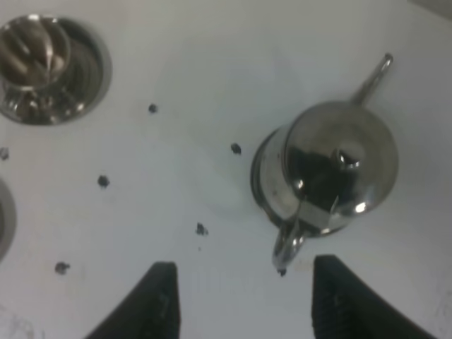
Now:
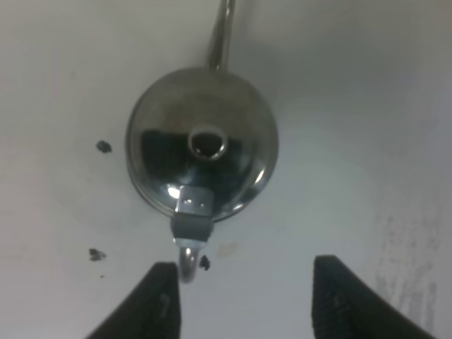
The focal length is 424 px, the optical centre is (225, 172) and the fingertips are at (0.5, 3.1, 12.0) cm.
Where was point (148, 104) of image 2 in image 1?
[310, 118]
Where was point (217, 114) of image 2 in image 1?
[361, 139]
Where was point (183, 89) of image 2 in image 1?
[339, 114]
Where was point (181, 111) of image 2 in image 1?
[335, 129]
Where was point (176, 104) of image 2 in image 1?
[331, 123]
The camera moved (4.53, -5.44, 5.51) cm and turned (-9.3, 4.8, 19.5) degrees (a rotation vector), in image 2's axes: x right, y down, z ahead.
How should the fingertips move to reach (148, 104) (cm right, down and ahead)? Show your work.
Same point in image 1: (310, 118)
Lens distortion: small
Corrected for the turn = (310, 118) rotated by (9.3, -4.8, -19.5) degrees = (242, 28)
Shift in x = 242 - 148 = 94 px
Pixels from centre = 242 - 225 = 17 px
Depth = (focal length × move right - pixels from centre × move ahead) / shift = (424 × 4.53 - 17 × 5.51) / 94 = (1920.72 - 93.67) / 94 = 1827.05 / 94 = 19.4 cm
Right of the camera = (x - centre x) × depth / focal length = (148 - 225) × 19.4 / 424 = -3.5 cm
Down from the camera = (y - centre y) × depth / focal length = (104 - 172) × 19.4 / 424 = -3.1 cm
From the fingertips = (right, down, depth) - fingertips = (-3.5, -3.1, 19.4) - (0.5, 3.1, 12.0) = (-4.0, -6.2, 7.4) cm
Would the fingertips close on that exact spot? no
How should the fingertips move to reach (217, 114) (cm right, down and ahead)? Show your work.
Same point in image 1: (361, 139)
Lens distortion: small
Corrected for the turn = (361, 139) rotated by (9.3, -4.8, -19.5) degrees = (297, 32)
Shift in y = 32 - 114 = -82 px
Pixels from centre = 32 - 172 = -140 px
Depth = (focal length × move down - pixels from centre × move ahead) / shift = (424 × (-5.44) - (-140) × 5.51) / (-82) = (-2306.56 - (-771.4)) / (-82) = -1535.16 / (-82) = 18.7 cm
Right of the camera = (x - centre x) × depth / focal length = (217 - 225) × 18.7 / 424 = -0.4 cm
Down from the camera = (y - centre y) × depth / focal length = (114 - 172) × 18.7 / 424 = -2.6 cm
From the fingertips = (right, down, depth) - fingertips = (-0.4, -2.6, 18.7) - (0.5, 3.1, 12.0) = (-0.9, -5.7, 6.7) cm
Would the fingertips close on that exact spot? no
